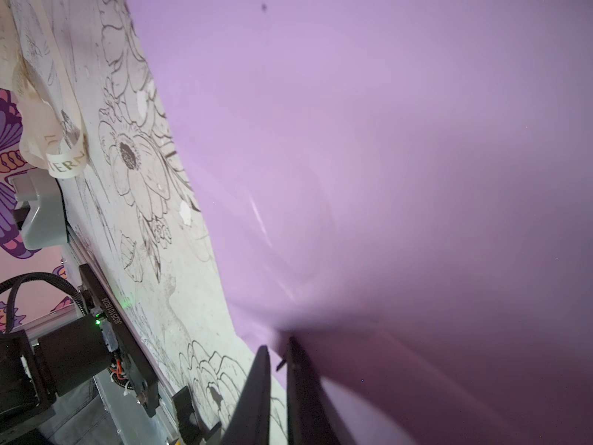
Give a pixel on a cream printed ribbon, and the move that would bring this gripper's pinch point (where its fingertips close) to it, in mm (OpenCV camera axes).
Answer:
[44,127], offset (-246, -138, 135)

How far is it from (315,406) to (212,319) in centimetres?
8.3

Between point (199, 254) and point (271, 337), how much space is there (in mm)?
52

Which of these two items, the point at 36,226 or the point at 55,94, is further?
the point at 36,226

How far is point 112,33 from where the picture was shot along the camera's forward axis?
0.120 metres

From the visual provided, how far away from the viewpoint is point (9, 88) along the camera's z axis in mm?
277

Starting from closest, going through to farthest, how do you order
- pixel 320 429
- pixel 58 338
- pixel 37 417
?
pixel 320 429 < pixel 37 417 < pixel 58 338

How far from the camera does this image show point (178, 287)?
0.152 metres

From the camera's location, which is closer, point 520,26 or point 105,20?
point 520,26

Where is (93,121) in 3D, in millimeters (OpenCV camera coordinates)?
(-149, -69, 171)

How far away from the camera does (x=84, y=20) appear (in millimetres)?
137

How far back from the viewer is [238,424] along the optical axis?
6.1 cm

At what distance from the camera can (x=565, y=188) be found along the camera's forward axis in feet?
0.139

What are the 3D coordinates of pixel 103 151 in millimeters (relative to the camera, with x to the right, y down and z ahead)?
(-144, -49, 175)

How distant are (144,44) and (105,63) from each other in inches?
2.20

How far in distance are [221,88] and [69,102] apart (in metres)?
0.227

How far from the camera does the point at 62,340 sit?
9.63 inches

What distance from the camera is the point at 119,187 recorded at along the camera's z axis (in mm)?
172
